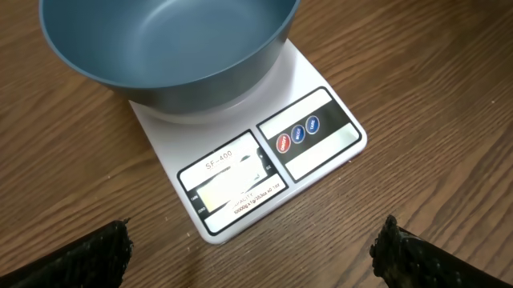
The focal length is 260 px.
- Sideways, where's the scale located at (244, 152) compared to the fingertips?
- 0.9 cm to the left, approximately.
- Side of the button located at (284, 139) with respect to the end effector: left or right?
- Right for the button located at (284, 139).
- How far should the end effector advance along its axis to be level with the scale?
- 11.0 cm from the fingertips.
- Along the tool's pointing axis, how far past the tip is the button located at (284, 139)?
- That'd be 11.7 cm.
